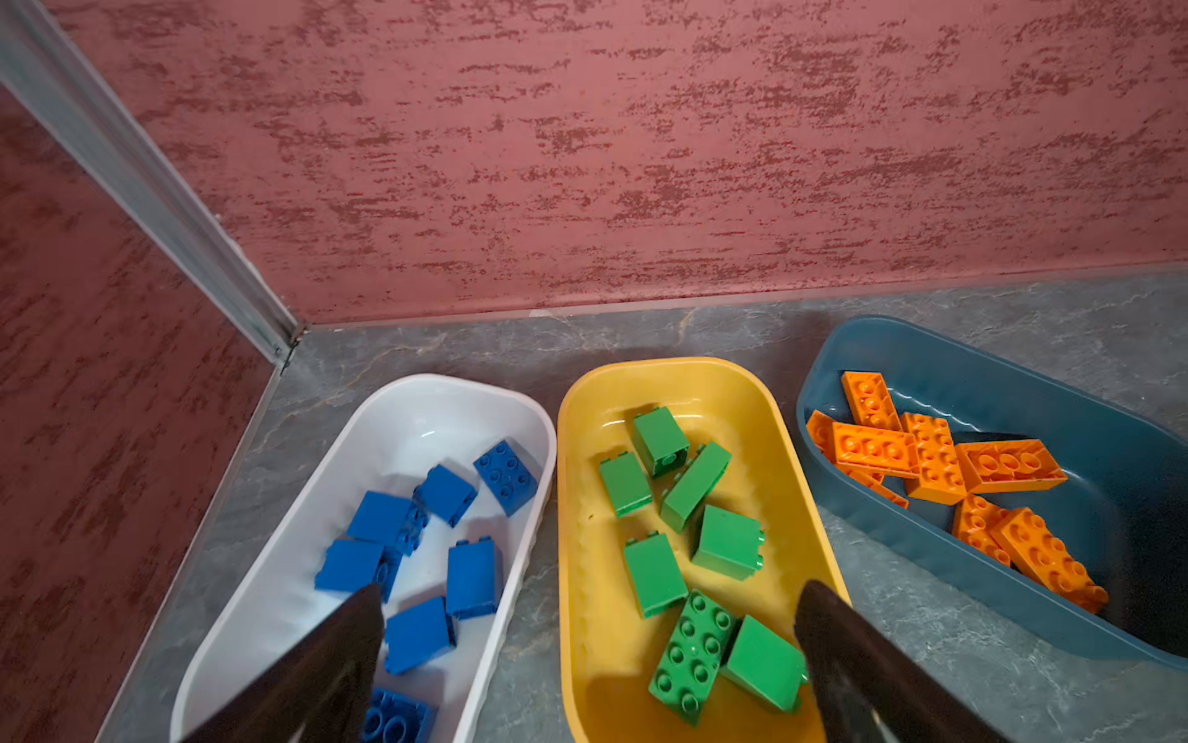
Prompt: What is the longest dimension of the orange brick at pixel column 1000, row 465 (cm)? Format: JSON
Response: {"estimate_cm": 7.2}

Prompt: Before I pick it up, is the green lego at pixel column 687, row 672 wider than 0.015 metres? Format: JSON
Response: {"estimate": true}

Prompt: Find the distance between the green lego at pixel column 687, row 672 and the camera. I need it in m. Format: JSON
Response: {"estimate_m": 0.257}

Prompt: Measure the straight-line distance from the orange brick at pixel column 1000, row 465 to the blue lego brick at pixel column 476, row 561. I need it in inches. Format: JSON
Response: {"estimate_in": 15.7}

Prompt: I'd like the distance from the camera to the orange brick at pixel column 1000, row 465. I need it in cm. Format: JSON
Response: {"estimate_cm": 32.1}

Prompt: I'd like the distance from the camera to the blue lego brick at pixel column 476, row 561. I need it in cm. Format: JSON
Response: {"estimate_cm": 28.7}

